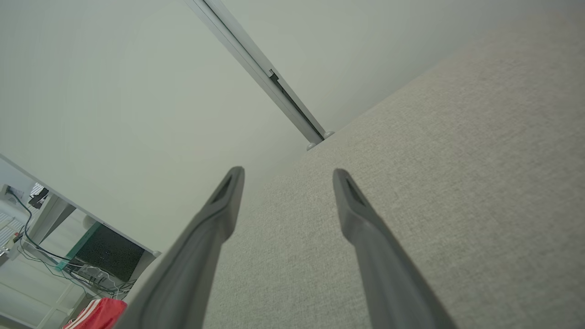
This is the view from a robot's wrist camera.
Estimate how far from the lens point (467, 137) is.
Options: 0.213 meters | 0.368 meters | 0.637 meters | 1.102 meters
0.213 meters
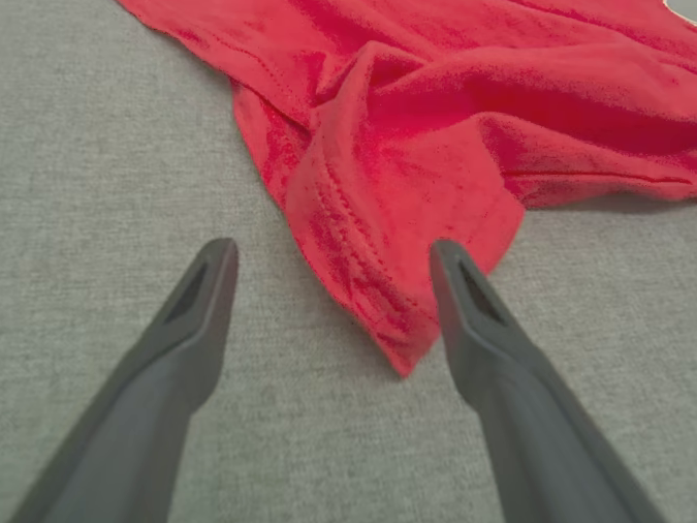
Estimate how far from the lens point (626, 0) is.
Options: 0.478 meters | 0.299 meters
0.299 meters
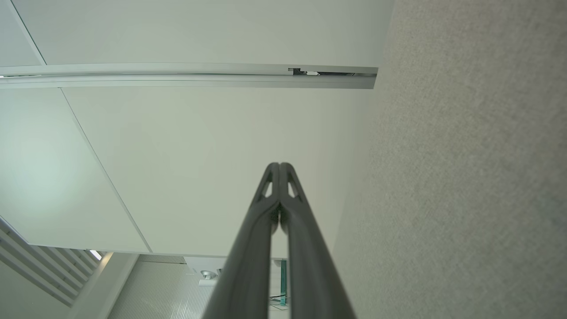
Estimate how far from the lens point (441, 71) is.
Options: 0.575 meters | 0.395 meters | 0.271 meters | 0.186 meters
0.186 meters
